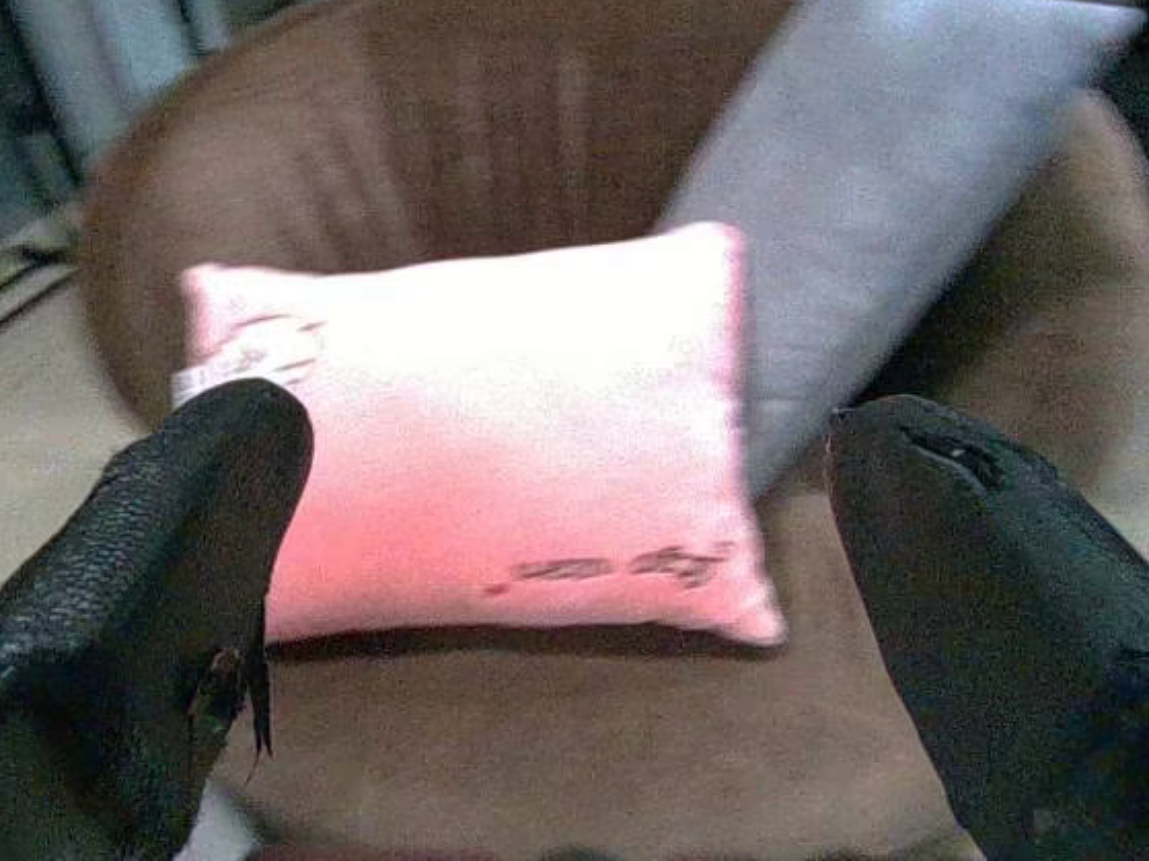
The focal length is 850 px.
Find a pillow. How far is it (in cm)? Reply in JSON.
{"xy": [893, 120], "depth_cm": 48.3}
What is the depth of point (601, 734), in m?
0.52
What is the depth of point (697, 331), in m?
0.52
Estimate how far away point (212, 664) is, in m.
0.07
